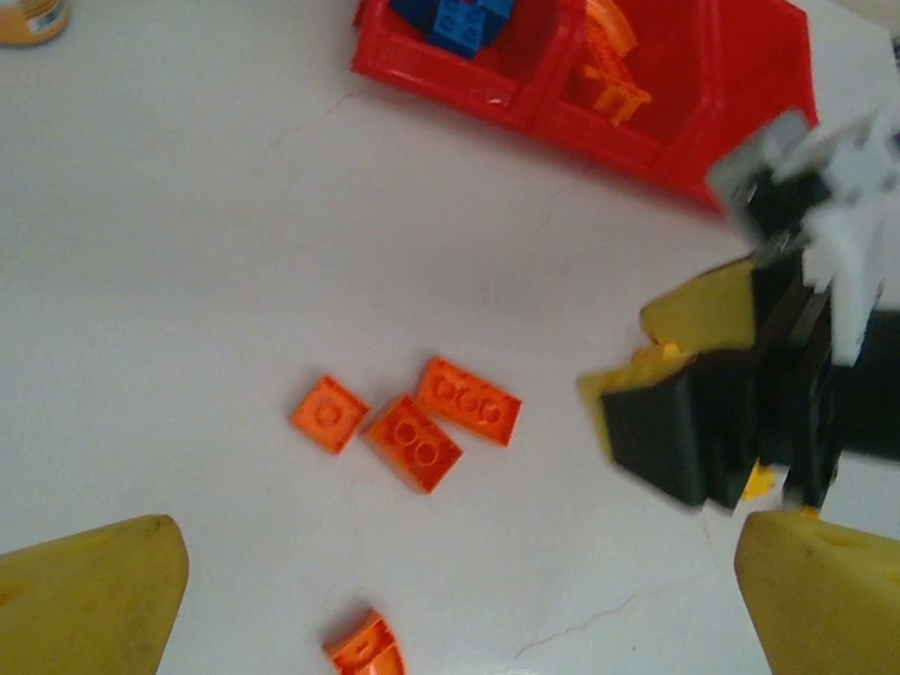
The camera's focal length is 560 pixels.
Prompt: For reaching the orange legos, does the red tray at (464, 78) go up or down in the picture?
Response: Down

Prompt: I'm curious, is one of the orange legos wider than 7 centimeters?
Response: Nope

